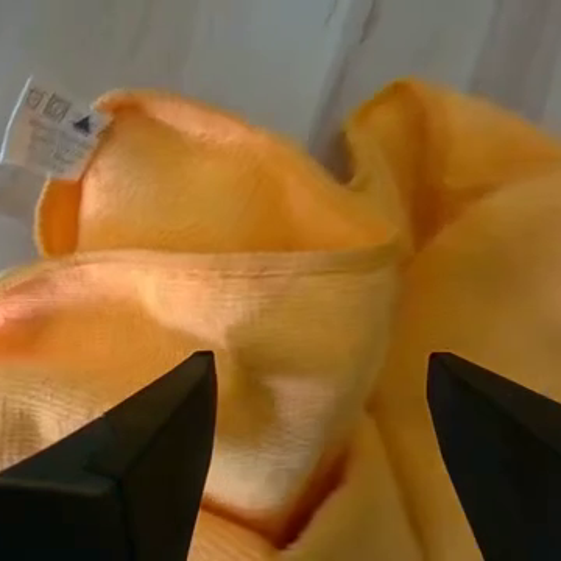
<question>If we drive the gripper forward 2 centimeters, do the fingertips go past the point where they'd be even with the orange towel at pixel <515, 251>? Reply YES or NO.</question>
<answer>NO</answer>
<question>Would a straight-line move of 4 centimeters from the gripper's fingertips be enough to reach the small white care label? Reply YES or NO.</question>
<answer>NO</answer>
<question>Which horizontal direction, as seen in the wrist camera image, should the orange towel at pixel <515, 251> be moved so it's aligned with the gripper?</question>
<answer>left</answer>
<question>Relative to the photo, should the orange towel at pixel <515, 251> be pushed down or up so it arrives at the small white care label?</question>
<answer>up</answer>
